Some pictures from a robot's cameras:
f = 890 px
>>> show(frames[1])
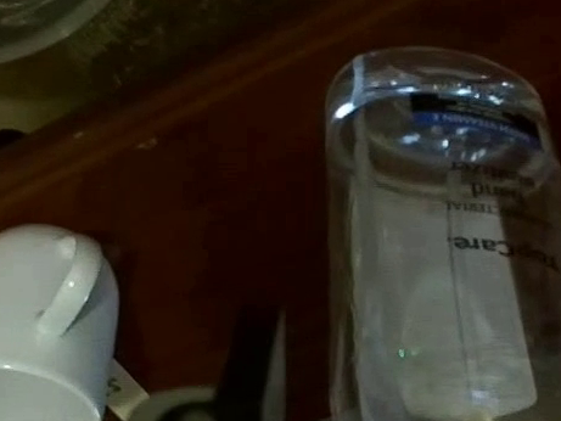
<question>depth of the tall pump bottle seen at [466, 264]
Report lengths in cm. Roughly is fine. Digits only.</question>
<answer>29</answer>
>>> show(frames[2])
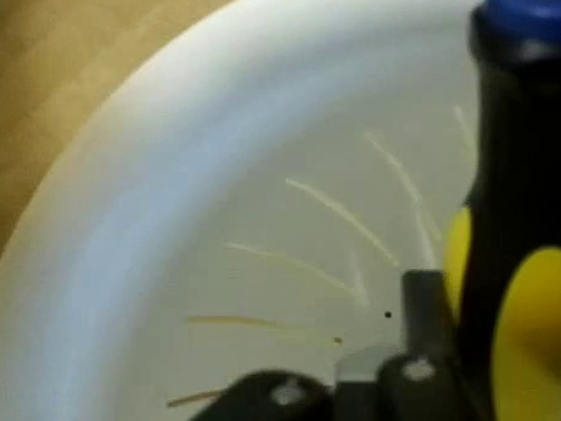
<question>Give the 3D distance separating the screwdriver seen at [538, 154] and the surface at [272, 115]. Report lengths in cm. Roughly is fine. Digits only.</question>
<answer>11</answer>
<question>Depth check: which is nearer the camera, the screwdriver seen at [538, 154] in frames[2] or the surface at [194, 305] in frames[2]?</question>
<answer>screwdriver seen at [538, 154] in frames[2]</answer>
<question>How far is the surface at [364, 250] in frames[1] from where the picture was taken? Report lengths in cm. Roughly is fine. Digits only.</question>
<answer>30</answer>
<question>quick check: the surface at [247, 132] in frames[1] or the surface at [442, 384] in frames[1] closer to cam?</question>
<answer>surface at [442, 384] in frames[1]</answer>
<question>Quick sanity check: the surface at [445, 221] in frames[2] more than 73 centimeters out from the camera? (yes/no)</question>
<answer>No</answer>
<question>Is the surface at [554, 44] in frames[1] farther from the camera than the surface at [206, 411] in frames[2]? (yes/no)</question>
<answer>Yes</answer>
